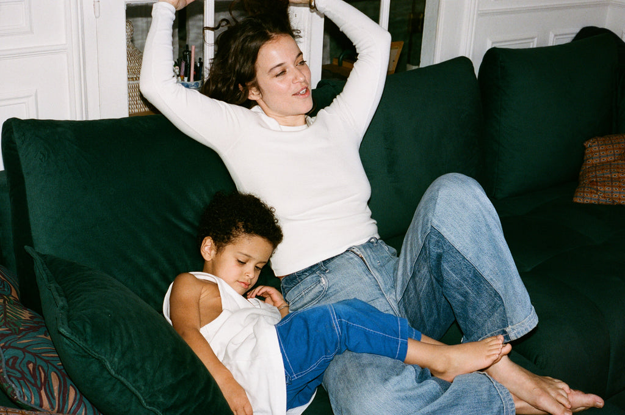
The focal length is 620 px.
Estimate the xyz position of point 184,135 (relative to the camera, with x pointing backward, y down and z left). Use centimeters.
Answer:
(-158, -18, 33)

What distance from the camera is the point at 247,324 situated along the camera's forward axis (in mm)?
1358

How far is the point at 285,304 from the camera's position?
1617mm

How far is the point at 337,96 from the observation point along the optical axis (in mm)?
1851

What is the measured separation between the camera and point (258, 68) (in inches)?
66.8

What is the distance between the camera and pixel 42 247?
1340mm

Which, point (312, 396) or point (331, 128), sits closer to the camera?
point (312, 396)

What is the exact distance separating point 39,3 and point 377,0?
135 centimetres

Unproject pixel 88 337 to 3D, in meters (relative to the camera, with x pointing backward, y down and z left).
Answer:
(-0.94, 0.20, 0.34)

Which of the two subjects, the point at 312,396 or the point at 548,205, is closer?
the point at 312,396

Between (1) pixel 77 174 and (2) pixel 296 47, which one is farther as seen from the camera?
(2) pixel 296 47

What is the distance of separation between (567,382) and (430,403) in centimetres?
56

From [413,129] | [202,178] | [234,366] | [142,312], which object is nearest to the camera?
[142,312]

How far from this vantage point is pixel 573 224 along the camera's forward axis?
7.11 feet

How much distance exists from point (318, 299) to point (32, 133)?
765 millimetres

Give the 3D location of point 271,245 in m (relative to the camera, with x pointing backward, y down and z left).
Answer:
(-1.56, 0.10, 0.10)

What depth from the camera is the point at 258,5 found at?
192 centimetres

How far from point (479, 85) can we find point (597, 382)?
1.18 meters

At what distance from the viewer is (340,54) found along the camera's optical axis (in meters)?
2.54

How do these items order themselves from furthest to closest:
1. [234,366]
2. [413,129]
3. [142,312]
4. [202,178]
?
[413,129] → [202,178] → [234,366] → [142,312]

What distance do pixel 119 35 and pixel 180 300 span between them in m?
0.84

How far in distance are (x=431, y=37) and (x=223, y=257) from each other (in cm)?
151

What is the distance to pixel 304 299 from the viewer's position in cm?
155
